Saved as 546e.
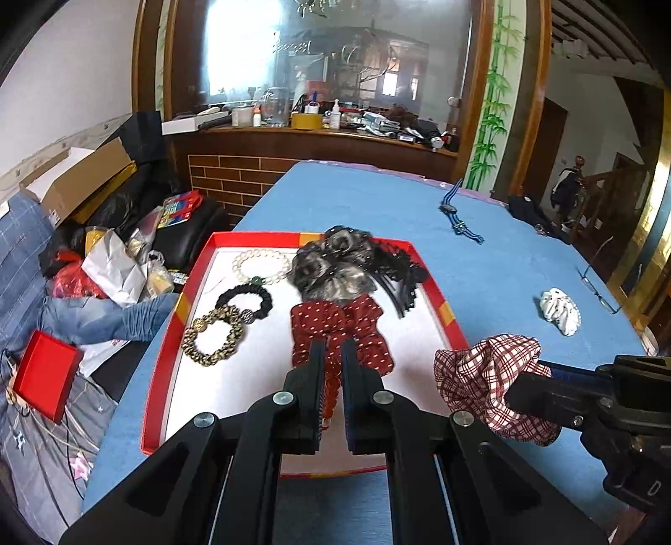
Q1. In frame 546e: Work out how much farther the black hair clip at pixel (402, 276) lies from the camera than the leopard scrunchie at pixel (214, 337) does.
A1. approximately 61 millimetres

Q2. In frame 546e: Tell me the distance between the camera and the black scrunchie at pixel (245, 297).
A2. approximately 257 millimetres

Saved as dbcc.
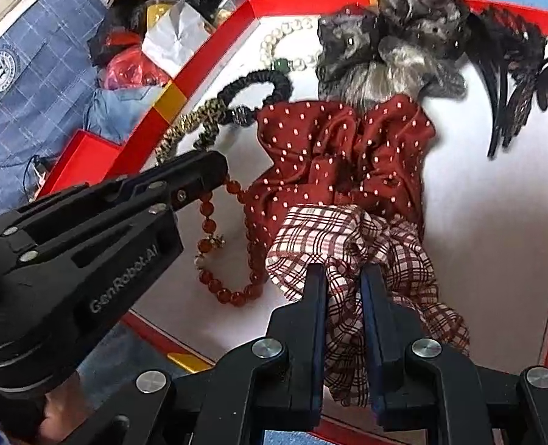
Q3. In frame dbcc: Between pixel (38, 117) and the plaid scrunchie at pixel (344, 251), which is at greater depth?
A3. pixel (38, 117)

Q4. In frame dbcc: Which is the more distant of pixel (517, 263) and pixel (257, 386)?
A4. pixel (517, 263)

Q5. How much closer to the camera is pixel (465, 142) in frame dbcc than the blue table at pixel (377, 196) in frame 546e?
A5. 356 millimetres

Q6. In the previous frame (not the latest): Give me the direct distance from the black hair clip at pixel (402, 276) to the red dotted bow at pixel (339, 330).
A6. approximately 108 millimetres

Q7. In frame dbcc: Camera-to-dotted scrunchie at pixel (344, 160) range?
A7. approximately 167 millimetres

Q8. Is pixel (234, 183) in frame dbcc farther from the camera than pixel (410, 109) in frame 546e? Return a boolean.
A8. false

